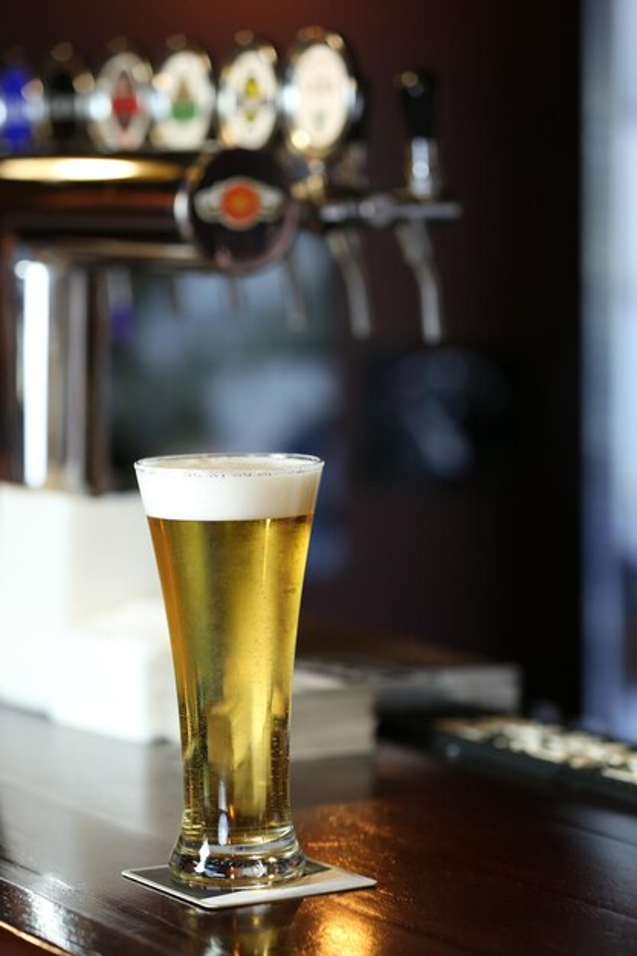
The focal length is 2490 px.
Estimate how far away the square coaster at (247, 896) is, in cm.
109.4
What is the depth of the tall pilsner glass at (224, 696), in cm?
108.7
